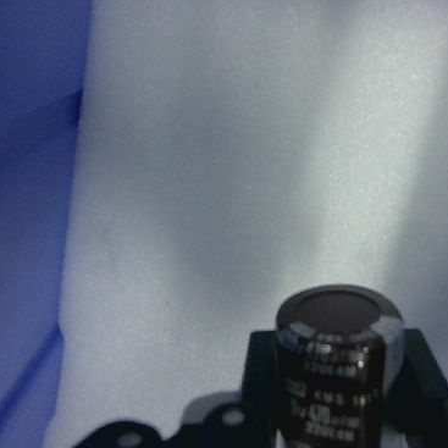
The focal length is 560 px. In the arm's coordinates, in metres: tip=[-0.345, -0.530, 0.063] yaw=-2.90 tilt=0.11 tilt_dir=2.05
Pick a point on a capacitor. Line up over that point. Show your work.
Capacitor: pixel (341, 332)
Spot straight below the gripper: (320, 275)
Offset right in the picture ≈ -0.001 m
Offset up in the picture ≈ 0.024 m (as if seen from straight overhead; perspective puts the point's pixel below the landing spot)
Picture right, in the arm's axes = (cos(yaw), sin(yaw)) = (cos(-2.90), sin(-2.90)) = (-0.971, -0.239)
Picture up, in the arm's axes = (-sin(yaw), cos(yaw)) = (0.239, -0.971)
Move = offset right × picture right + offset up × picture up = -0.001 × (-0.971, -0.239) + 0.024 × (0.239, -0.971) = (0.007, -0.023) m
New position = tip + move = (-0.345, -0.530) + (0.007, -0.023) = (-0.338, -0.553) m
Length of the move = √(0.007² + (-0.023)²) = 0.024 m
Lined up before moving (within 0.02 m)? 0.024 ≥ 0.02, so no
